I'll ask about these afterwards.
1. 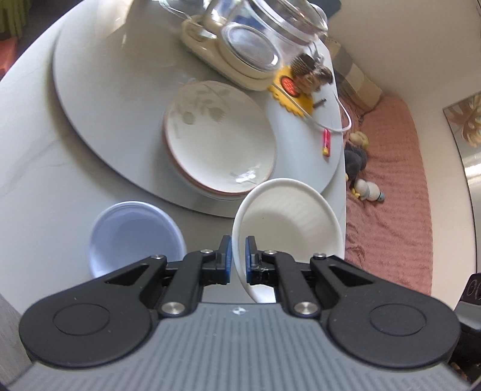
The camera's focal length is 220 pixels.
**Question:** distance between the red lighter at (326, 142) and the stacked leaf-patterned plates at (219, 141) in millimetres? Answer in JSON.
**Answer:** {"answer_mm": 327}

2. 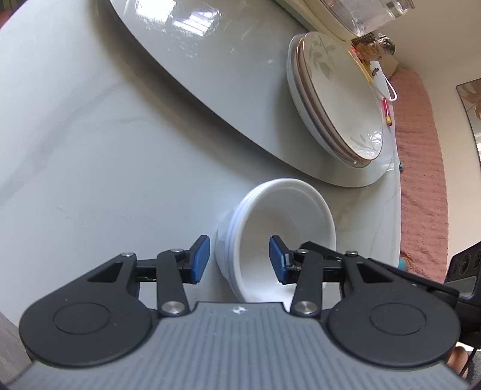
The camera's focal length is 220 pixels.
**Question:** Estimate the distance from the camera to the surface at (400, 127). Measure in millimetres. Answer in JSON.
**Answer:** {"answer_mm": 1330}

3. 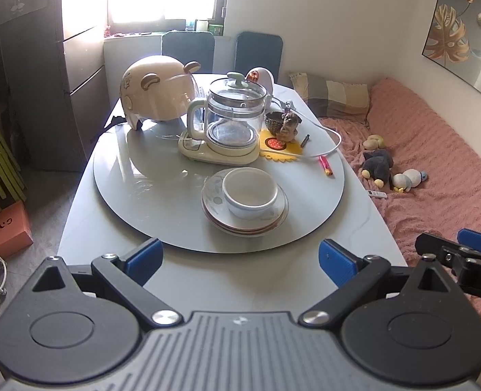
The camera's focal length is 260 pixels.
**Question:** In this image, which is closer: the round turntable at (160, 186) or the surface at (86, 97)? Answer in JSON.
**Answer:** {"answer": "round turntable at (160, 186)"}

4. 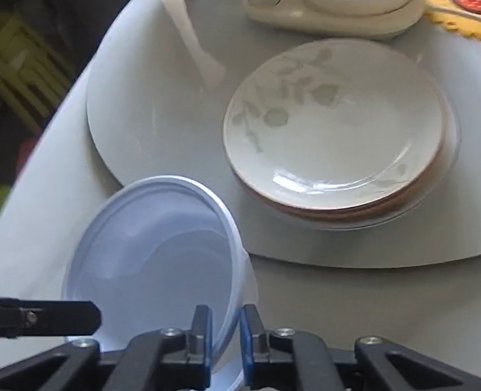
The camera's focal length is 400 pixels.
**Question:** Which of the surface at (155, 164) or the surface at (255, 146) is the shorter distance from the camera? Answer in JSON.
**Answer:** {"answer": "surface at (255, 146)"}

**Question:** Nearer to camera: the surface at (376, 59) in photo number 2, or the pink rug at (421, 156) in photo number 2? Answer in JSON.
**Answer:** {"answer": "surface at (376, 59) in photo number 2"}

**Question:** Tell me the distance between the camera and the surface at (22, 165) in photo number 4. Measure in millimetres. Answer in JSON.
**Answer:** {"answer_mm": 1592}

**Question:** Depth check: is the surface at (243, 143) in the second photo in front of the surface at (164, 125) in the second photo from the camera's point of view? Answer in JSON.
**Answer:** {"answer": false}

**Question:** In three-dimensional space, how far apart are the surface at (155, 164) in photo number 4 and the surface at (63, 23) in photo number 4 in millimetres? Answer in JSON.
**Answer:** {"answer_mm": 1787}

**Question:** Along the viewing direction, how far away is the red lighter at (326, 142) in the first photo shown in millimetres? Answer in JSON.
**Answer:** {"answer_mm": 547}

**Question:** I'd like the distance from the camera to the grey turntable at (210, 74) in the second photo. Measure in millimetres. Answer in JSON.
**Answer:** {"answer_mm": 198}

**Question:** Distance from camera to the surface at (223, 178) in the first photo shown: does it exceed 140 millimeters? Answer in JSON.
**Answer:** {"answer": true}

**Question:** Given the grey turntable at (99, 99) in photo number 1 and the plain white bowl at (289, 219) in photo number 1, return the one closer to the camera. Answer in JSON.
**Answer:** {"answer": "plain white bowl"}

